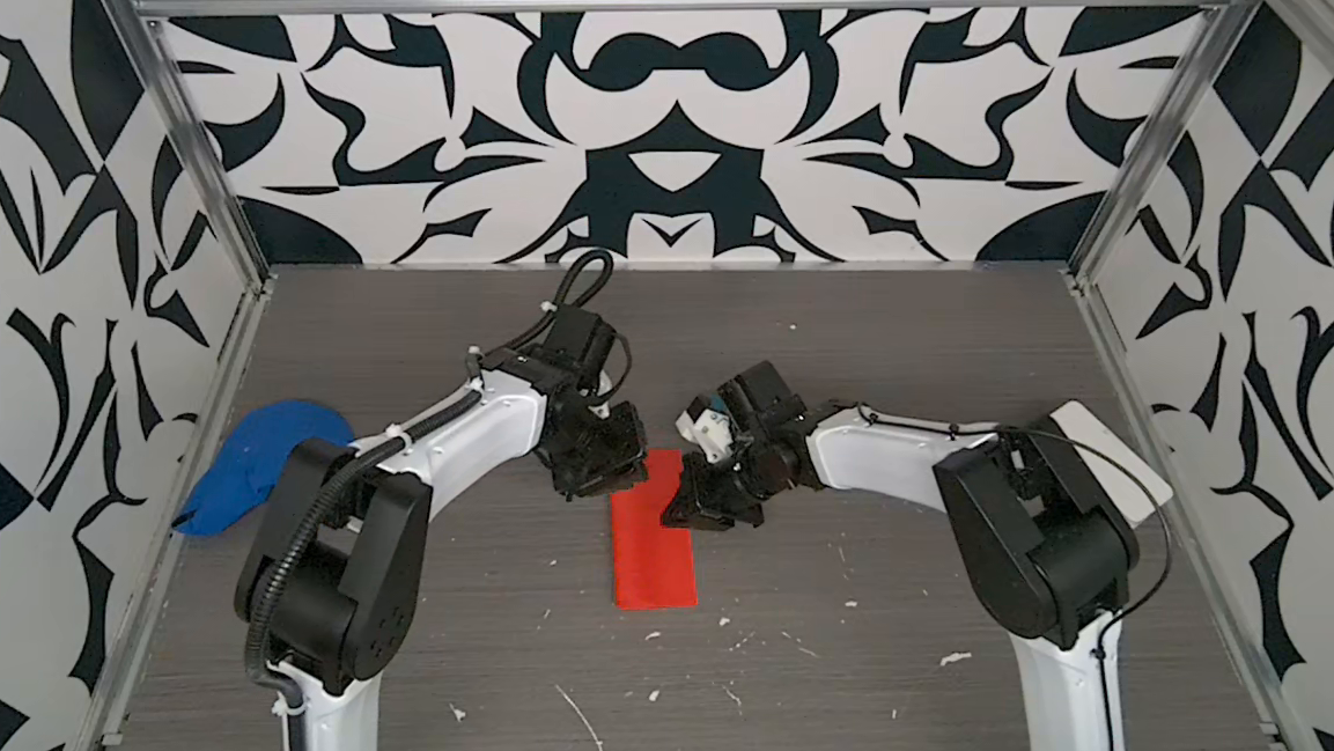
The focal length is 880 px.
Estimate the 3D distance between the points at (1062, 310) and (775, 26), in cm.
58.5
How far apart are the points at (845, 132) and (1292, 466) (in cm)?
61.2
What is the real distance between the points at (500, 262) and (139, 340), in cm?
48.2
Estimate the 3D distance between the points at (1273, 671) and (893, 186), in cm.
70.4
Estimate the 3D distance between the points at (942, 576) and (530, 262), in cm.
82.5
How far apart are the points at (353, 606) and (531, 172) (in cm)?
76.5
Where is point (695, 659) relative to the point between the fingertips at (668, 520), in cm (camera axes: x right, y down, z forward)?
2.5, 12.4, -9.3
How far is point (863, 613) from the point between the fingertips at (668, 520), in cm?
23.0
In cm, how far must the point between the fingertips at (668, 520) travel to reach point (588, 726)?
23.7
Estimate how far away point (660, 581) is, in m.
0.945
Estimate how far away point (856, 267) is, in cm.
127.4
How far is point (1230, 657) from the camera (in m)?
0.897
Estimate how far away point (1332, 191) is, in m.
0.855
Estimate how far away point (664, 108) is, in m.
1.100
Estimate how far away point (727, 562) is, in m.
0.961
